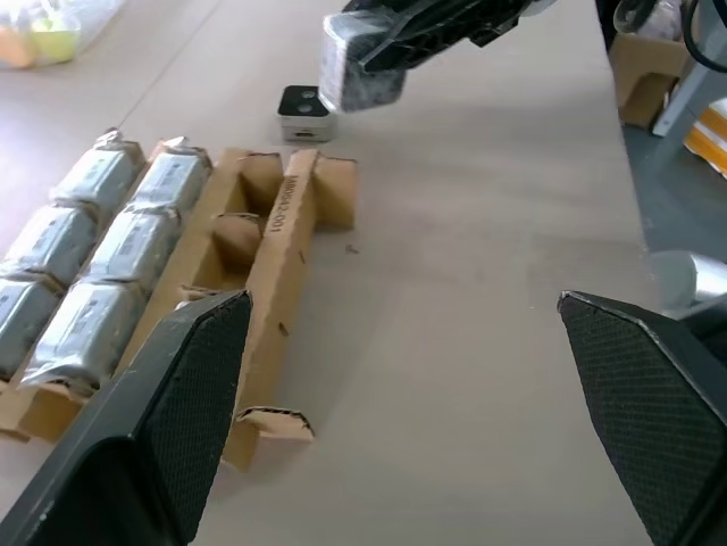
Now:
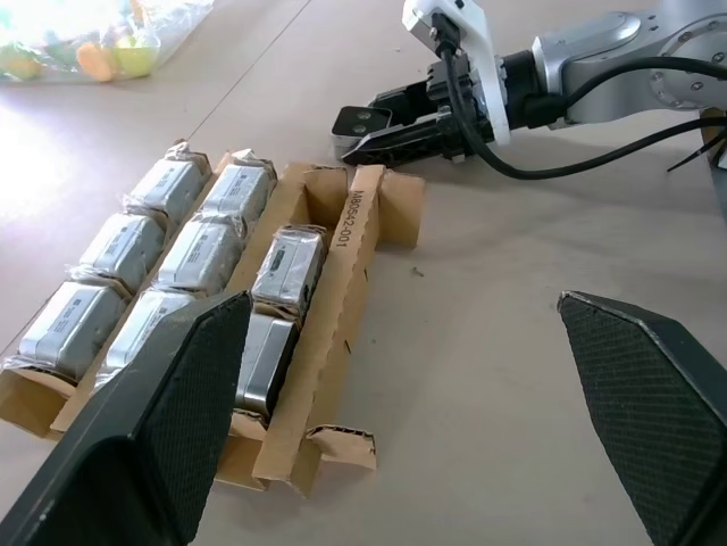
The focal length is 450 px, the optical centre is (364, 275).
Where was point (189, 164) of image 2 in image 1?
[120, 153]
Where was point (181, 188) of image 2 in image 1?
[112, 178]
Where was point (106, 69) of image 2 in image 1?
[23, 55]
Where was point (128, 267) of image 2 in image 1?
[59, 261]
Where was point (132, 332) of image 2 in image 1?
[61, 326]
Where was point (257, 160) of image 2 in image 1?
[190, 149]
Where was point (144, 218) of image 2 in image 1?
[74, 211]
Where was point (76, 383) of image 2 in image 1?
[8, 379]
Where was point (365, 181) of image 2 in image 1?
[299, 166]
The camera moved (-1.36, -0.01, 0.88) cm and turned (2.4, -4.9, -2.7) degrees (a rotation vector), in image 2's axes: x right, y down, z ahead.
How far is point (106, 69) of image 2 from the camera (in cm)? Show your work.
Match in image 1: (23, 55)
Lens distortion: too large to triangulate
Depth by eye ≈ 36.3 cm
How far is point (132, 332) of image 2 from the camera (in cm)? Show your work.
Match in image 1: (61, 326)
Lens distortion: small
With the camera's turn undone = (61, 326) rotated by (-2.4, 4.9, 2.7) degrees = (110, 329)
Shift in x = 110 − 132 = -22 px
Pixels from centre = 110 − 364 = -254 px
Depth = (focal length × move right − pixels from centre × move ahead) / shift = (450 × (-1.36) − (-254) × 0.88) / (-22) = (-612 − (-223.52)) / (-22) = -388.48 / (-22) = 17.7 cm
